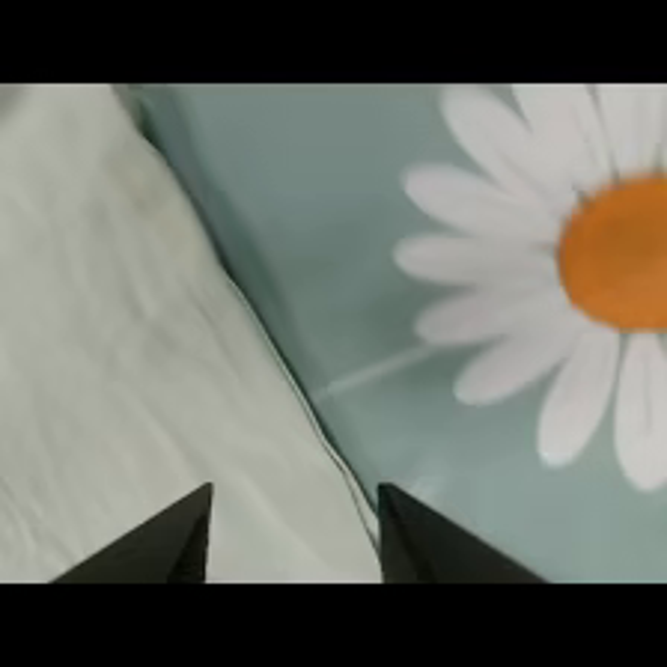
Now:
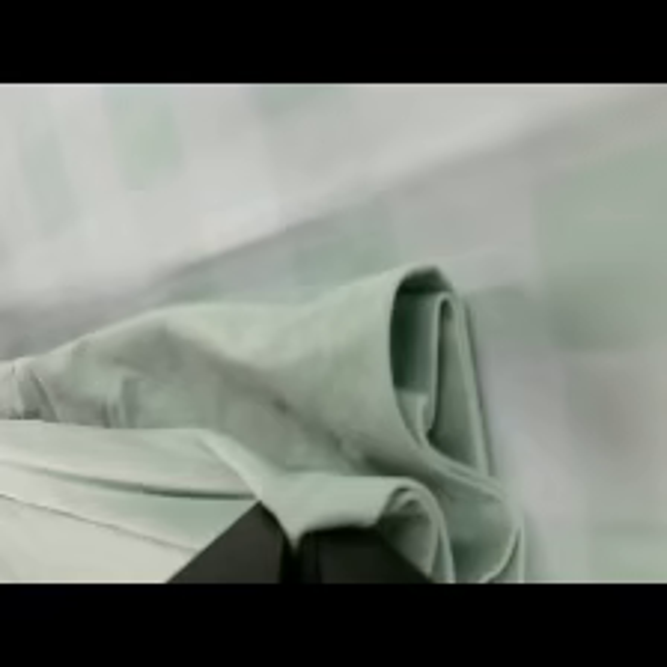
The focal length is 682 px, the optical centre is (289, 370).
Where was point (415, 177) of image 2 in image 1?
out of view
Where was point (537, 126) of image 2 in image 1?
out of view
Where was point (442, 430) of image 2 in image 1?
out of view
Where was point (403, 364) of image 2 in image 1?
out of view
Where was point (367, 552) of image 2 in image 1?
on the gripper
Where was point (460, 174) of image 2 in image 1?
out of view
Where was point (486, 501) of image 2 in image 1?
out of view
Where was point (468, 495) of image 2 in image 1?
out of view
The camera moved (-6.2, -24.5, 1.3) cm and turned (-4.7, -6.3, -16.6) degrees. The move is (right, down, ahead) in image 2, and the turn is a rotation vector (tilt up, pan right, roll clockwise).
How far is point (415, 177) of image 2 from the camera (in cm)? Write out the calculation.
In image 1: out of view, so can't triangulate
Estimated depth: about 18.1 cm
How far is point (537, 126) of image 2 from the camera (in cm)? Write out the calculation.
In image 1: out of view, so can't triangulate
Estimated depth: about 15.7 cm
